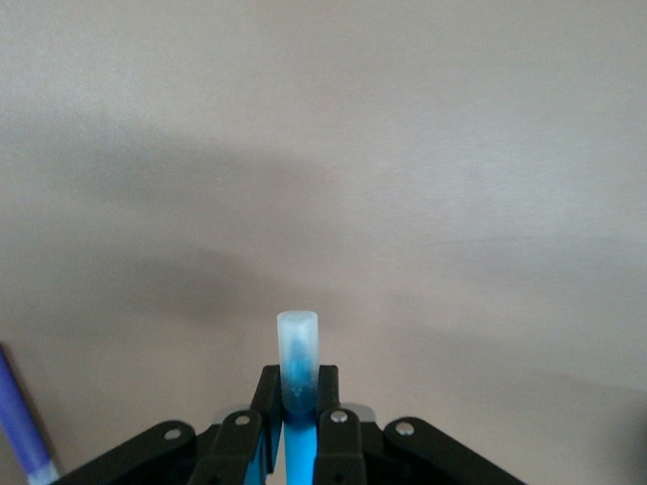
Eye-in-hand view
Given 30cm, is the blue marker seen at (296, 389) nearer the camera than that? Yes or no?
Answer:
yes
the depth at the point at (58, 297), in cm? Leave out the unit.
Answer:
25.9
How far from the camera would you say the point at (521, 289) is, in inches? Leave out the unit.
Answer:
10.3
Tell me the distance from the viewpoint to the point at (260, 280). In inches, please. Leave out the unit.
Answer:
10.2
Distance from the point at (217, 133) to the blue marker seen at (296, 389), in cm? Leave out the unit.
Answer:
16.6
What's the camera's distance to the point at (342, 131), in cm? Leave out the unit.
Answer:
24.3
